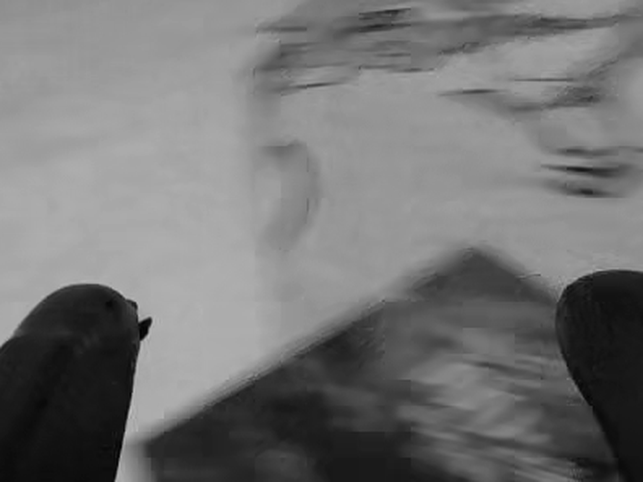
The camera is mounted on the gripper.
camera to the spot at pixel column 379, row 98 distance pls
Roughly 0.474 m.
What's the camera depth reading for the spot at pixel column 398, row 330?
That's 0.302 m.
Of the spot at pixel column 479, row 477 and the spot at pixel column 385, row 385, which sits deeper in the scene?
The spot at pixel column 385, row 385, it's more distant.
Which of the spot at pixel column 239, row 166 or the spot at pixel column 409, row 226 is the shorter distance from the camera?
The spot at pixel column 409, row 226, by the look of it.
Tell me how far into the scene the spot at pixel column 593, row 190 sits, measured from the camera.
Its depth is about 0.362 m.
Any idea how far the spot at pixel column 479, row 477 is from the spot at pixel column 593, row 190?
I get 0.193 m.
